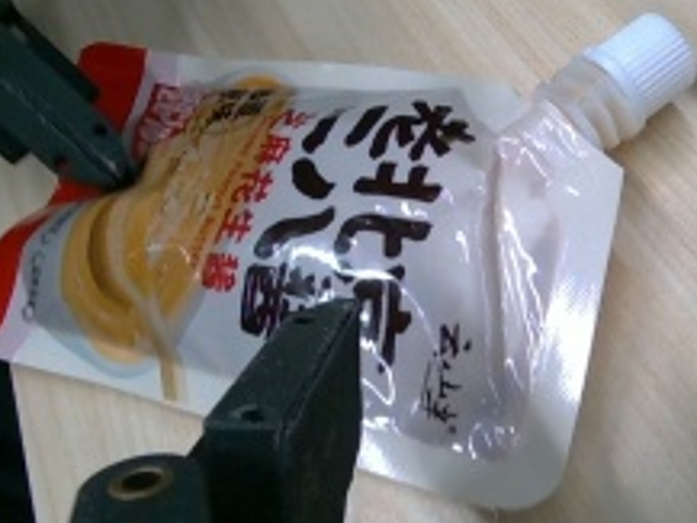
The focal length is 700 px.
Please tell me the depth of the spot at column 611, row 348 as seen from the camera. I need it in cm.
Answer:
approximately 12.1 centimetres
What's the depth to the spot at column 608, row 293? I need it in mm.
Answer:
approximately 126 millimetres
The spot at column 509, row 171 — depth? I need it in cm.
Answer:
approximately 13.4 centimetres
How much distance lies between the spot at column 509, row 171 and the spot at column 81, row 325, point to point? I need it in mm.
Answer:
approximately 101 millimetres
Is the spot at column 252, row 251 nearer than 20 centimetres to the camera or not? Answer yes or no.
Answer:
yes
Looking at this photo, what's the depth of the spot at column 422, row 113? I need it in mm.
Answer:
approximately 148 millimetres
